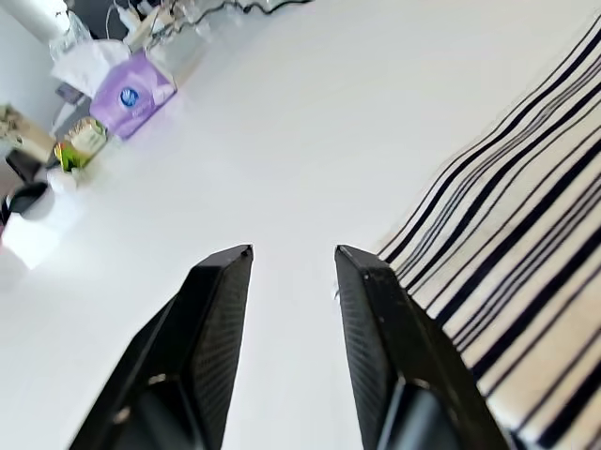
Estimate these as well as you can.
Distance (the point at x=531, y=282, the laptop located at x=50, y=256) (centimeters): No laptop in this image.
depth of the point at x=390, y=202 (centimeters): 16.1
